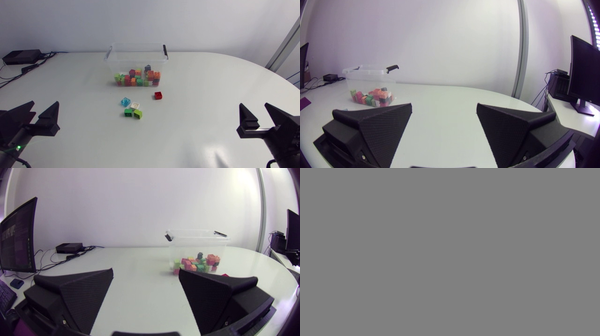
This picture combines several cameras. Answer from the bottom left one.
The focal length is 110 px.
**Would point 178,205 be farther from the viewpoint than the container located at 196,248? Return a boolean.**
true

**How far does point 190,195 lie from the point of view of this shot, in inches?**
roughly 27.7 in

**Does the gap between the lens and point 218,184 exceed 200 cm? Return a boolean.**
false

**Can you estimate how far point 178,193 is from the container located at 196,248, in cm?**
roughly 50.8 cm

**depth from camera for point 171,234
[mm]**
roughly 412 mm

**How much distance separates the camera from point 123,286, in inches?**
roughly 14.8 in

